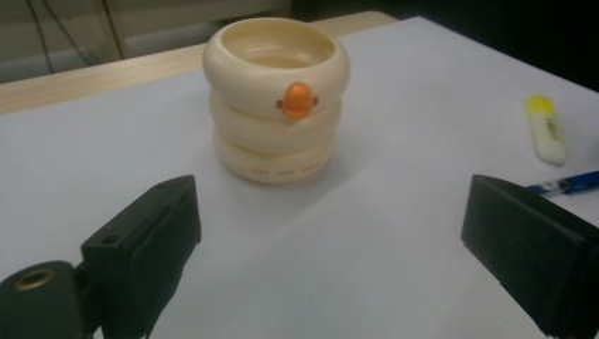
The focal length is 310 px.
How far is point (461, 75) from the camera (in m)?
0.420
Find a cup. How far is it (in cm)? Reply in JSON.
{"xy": [277, 99], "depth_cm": 18.3}
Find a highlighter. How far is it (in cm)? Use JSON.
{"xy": [544, 129], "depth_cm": 32.4}
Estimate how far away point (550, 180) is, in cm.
28.8
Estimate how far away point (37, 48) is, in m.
1.156
